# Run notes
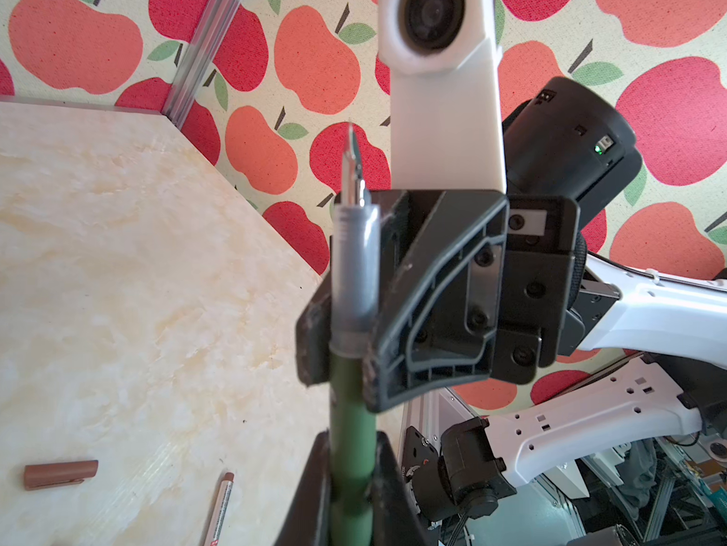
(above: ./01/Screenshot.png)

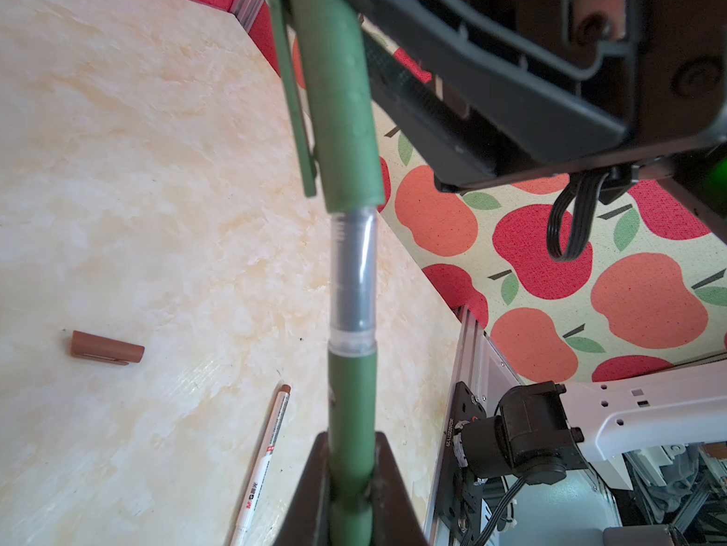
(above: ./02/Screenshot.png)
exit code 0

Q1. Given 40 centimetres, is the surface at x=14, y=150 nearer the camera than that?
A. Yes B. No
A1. A

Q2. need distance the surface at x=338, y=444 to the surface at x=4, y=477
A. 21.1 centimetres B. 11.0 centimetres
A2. A

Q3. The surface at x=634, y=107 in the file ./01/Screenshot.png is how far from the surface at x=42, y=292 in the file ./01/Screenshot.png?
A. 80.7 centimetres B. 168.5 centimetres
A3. A

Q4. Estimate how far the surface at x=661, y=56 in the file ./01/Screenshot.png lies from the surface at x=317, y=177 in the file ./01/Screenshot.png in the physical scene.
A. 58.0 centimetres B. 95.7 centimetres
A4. A

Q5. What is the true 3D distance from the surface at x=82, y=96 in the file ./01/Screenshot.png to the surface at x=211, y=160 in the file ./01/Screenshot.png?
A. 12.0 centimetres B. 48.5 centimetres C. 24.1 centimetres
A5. C

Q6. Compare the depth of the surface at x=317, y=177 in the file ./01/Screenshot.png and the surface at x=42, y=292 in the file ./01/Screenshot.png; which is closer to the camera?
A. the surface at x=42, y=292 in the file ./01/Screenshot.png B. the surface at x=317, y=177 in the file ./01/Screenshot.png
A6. A

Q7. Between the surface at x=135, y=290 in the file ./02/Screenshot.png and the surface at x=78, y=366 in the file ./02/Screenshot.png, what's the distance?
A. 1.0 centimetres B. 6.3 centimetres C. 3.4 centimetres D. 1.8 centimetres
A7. B

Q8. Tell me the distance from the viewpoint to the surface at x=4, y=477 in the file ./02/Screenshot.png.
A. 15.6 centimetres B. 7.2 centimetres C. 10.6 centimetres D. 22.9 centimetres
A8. A

